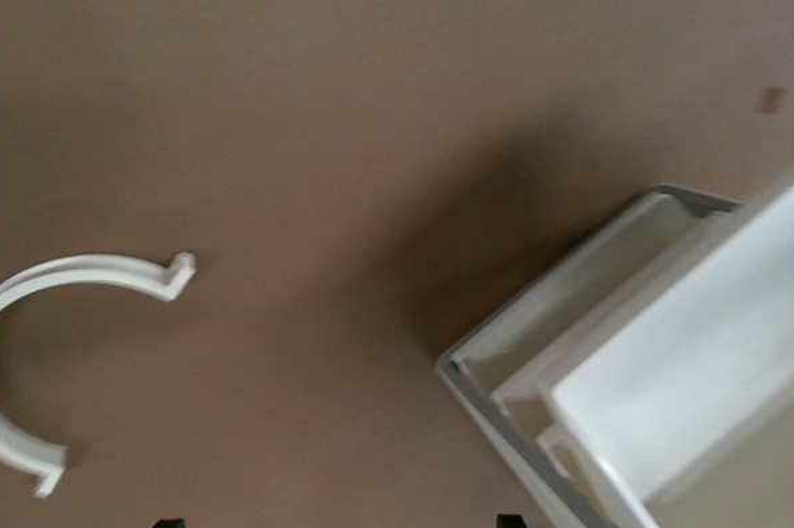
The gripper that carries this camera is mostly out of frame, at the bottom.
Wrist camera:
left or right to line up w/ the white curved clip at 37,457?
Left, I think.

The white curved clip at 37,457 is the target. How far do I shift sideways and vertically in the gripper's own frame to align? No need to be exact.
Move the gripper 22 cm to the left and 4 cm down.

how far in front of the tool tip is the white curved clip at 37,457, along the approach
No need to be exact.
About 18 cm.

